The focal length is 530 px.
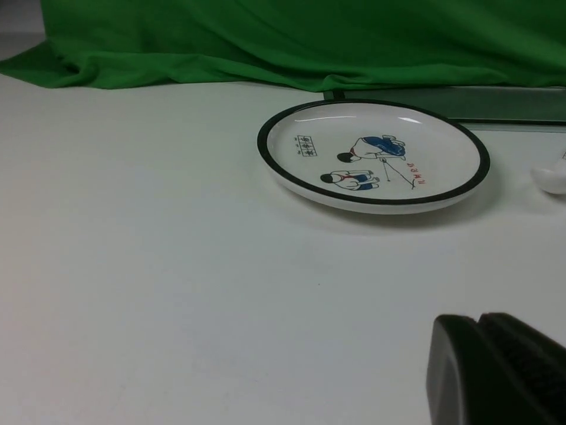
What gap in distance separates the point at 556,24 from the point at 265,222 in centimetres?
43.9

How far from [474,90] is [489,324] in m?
0.556

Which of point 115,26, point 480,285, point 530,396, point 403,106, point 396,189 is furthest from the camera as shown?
point 115,26

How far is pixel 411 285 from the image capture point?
0.336 meters

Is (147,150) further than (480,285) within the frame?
Yes

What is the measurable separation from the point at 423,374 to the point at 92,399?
6.61 inches

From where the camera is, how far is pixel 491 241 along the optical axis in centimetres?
37.9

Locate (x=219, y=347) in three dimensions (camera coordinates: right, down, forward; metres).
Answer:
(-0.035, 0.074, 0.289)

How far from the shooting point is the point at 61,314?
12.02 inches

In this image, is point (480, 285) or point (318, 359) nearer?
point (318, 359)

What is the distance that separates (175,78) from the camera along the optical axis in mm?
604

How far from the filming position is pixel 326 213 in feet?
1.316

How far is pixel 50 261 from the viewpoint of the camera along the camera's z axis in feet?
1.129

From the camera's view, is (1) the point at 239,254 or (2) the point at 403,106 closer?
(1) the point at 239,254

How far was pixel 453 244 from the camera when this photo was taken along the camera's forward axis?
374mm

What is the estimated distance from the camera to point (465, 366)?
0.098m

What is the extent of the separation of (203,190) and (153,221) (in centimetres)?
5.3

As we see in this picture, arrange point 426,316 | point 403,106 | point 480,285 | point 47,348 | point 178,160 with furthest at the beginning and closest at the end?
point 403,106 → point 178,160 → point 480,285 → point 426,316 → point 47,348

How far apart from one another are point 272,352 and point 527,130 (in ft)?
1.247

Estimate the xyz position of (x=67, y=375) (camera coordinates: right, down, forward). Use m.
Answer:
(-0.110, 0.084, 0.270)

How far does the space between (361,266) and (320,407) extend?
0.113 meters

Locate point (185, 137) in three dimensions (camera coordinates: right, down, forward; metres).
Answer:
(-0.092, -0.071, 0.499)

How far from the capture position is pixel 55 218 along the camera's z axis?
385 mm
